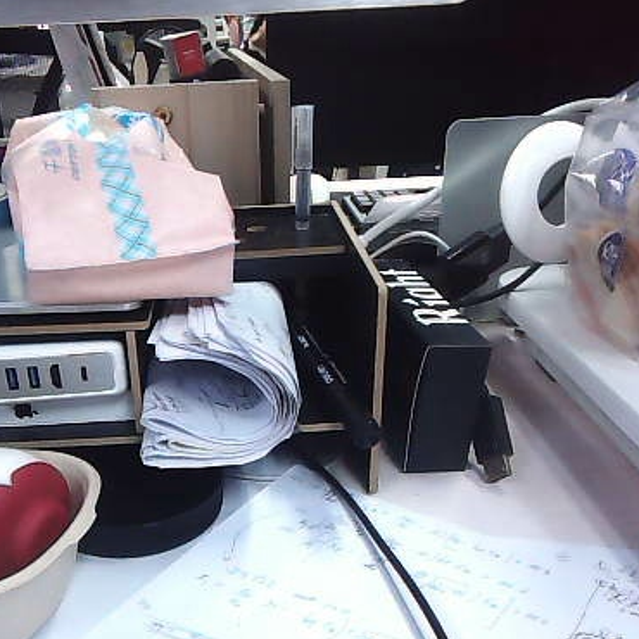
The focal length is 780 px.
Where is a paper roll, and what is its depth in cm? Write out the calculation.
Location: (551, 142)
Edges: (529, 256), (545, 125)
Size in the image = √((545 - 529)² + (256 - 125)²) = 132 px
True size ≈ 8.8 cm
Distance = focal length × true size / size in the image = 780 × 8.8 / 132 = 52.0 cm
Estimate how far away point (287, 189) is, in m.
0.595
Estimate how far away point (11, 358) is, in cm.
40.0
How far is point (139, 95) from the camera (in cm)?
56.9
